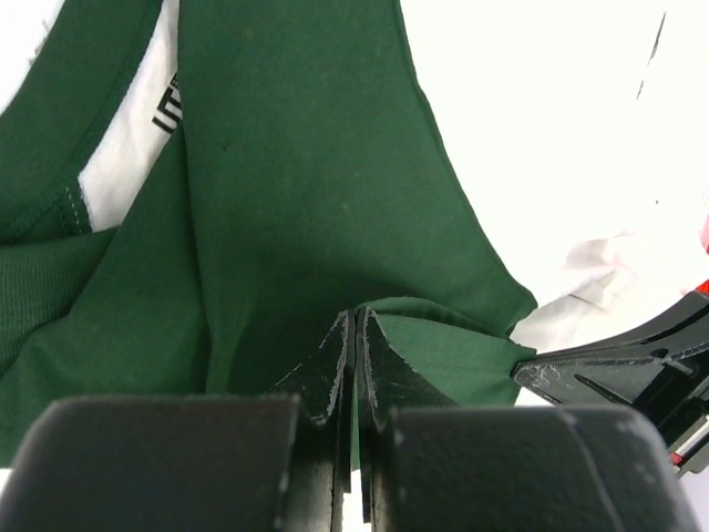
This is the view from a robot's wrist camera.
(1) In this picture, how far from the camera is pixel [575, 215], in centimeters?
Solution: 33.3 centimeters
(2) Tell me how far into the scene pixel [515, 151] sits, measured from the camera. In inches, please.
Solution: 10.7 inches
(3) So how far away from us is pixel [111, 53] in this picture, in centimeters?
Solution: 13.4 centimeters
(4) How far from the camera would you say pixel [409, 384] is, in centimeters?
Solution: 8.4 centimeters
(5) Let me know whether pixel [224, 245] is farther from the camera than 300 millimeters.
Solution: No
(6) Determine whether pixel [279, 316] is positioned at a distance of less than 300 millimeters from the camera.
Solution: Yes
